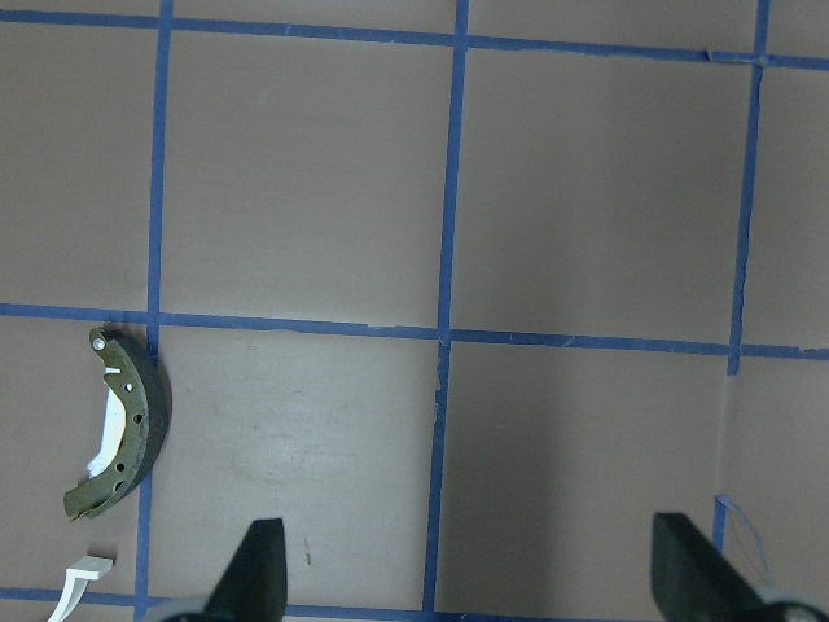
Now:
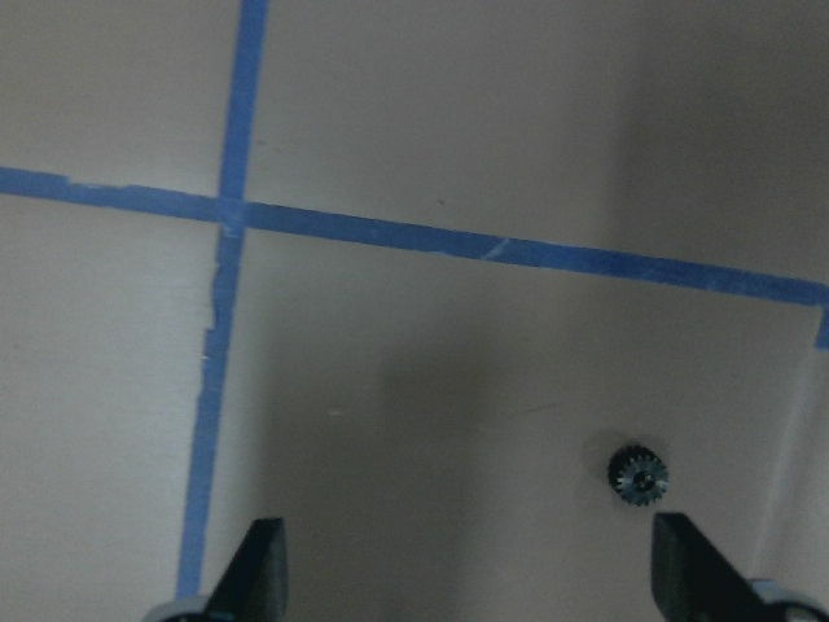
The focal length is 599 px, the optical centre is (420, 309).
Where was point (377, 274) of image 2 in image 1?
[513, 357]
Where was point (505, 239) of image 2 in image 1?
[572, 336]
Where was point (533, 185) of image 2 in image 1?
[581, 311]
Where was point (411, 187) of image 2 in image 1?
[525, 316]
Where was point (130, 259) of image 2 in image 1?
[398, 360]
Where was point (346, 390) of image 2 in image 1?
[501, 414]
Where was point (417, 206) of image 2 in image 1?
[529, 325]
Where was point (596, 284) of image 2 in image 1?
[614, 353]
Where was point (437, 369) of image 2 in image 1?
[544, 400]
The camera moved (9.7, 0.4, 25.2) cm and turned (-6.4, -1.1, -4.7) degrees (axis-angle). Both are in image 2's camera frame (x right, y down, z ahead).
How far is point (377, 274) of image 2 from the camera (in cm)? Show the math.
In image 1: (513, 357)
Lens distortion: small
Without the rotation = (513, 357) rotated by (6.4, 1.1, 4.7) degrees = (523, 298)
Shift in x = 523 - 377 = 146 px
Pixels from centre = 523 - 420 = 103 px
Depth = (focal length · move right - pixels from centre · move ahead) / shift = (599 · 9.7 - 103 · 25.2) / 146 = (5810.3 - 2595.6) / 146 = 3214.7 / 146 = 22.0 cm
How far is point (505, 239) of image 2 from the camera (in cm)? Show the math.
In image 1: (572, 336)
Lens distortion: small
Without the rotation = (572, 336) rotated by (6.4, 1.1, 4.7) degrees = (584, 282)
Shift in x = 584 - 505 = 79 px
Pixels from centre = 584 - 420 = 164 px
Depth = (focal length · move right - pixels from centre · move ahead) / shift = (599 · 9.7 - 164 · 25.2) / 79 = (5810.3 - 4132.8) / 79 = 1677.5 / 79 = 21.2 cm
